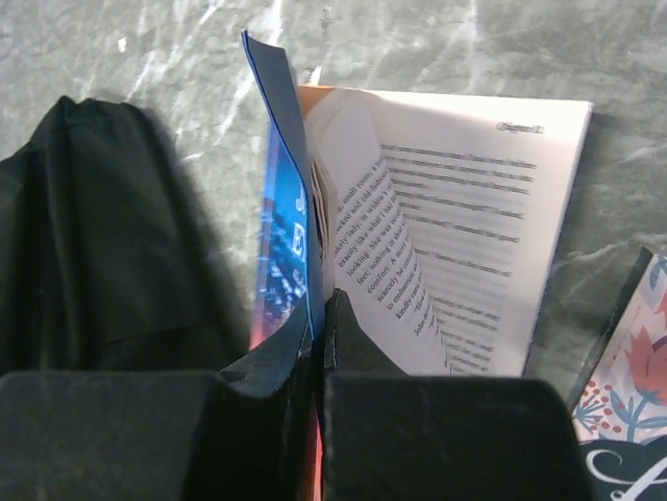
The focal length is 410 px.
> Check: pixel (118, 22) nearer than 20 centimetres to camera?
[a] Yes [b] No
[b] No
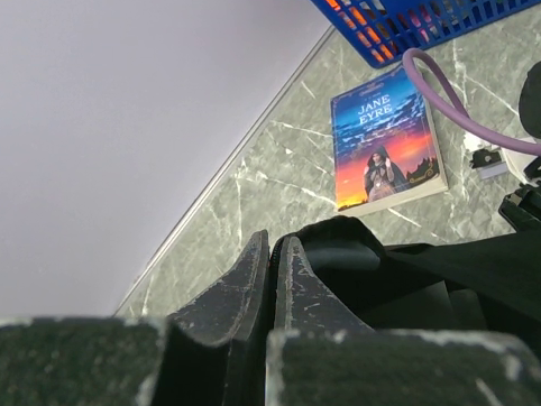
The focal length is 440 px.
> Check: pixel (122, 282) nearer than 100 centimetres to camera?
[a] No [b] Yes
[b] Yes
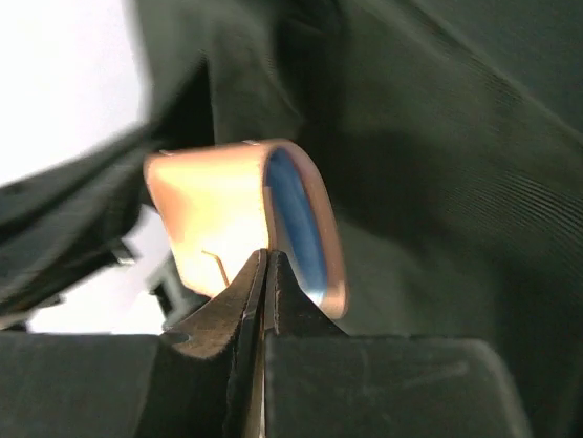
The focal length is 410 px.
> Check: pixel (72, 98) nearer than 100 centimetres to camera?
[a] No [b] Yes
[b] Yes
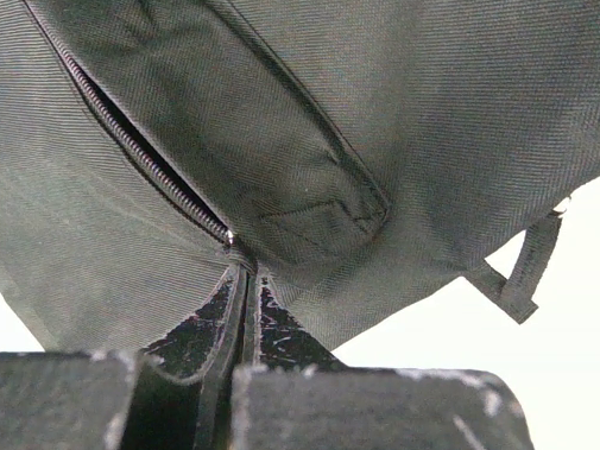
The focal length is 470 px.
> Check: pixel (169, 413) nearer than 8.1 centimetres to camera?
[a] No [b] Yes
[b] Yes
